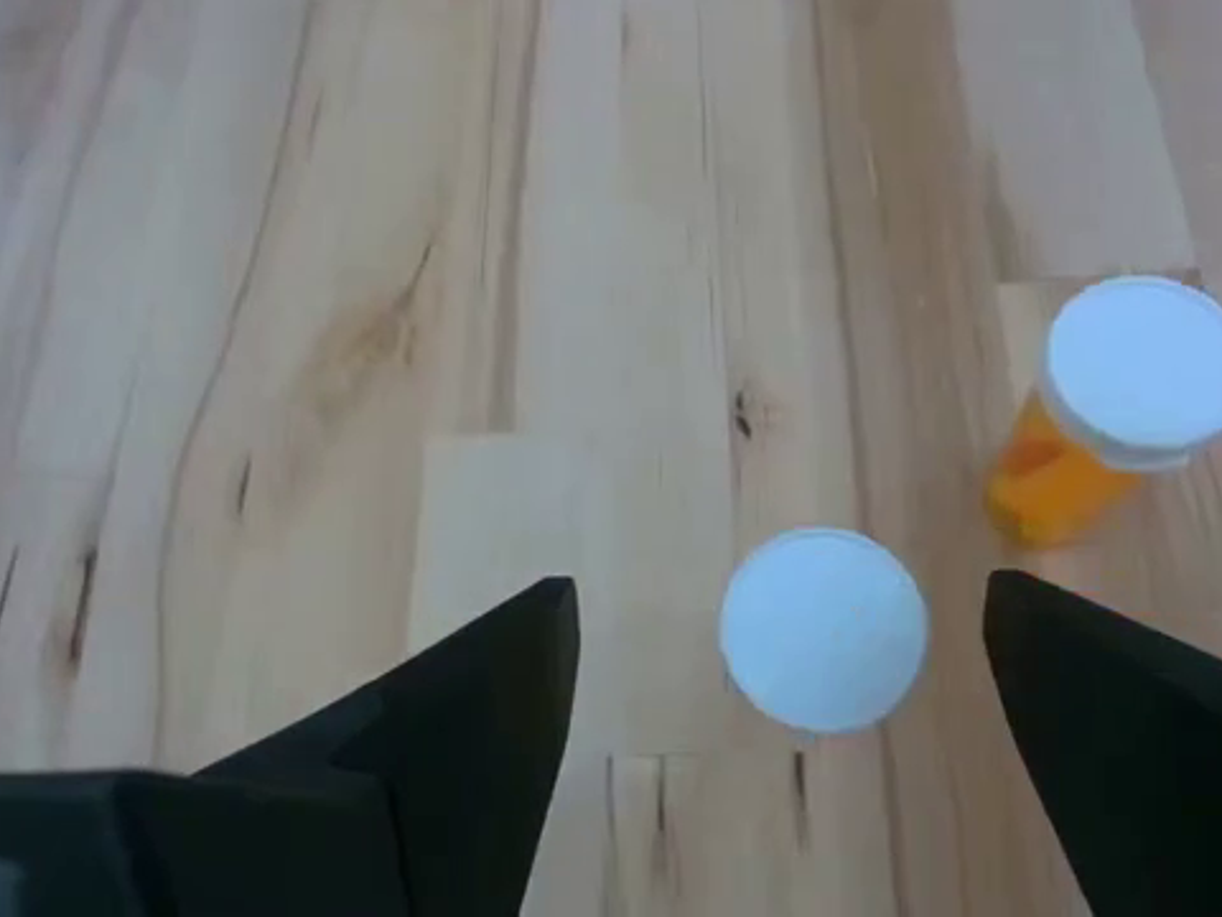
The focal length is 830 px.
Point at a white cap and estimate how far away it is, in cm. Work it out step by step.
Position in the image: (826, 625)
Opposite edges: (721, 630), (925, 630)
Size in the image = 925 - 721 = 204 px
Actual size: about 2.5 cm
Depth = focal length * actual size / size in the image = 830 * 2.5 / 204 = 10.2 cm
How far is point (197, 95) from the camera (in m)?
0.24
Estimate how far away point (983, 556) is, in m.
0.16
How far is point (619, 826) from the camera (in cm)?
15.6
